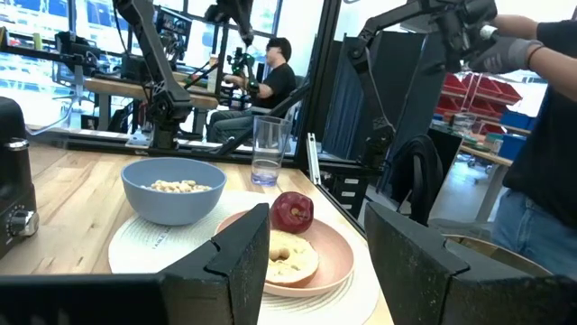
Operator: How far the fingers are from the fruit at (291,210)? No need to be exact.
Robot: 32 cm
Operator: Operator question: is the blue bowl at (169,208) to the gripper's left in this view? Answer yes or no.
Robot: yes
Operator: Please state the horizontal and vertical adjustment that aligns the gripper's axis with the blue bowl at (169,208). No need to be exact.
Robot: 18 cm to the left / 13 cm down
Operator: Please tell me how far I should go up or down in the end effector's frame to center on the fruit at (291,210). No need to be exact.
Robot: 15 cm down
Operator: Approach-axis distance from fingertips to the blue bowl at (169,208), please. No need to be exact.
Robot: 25 cm
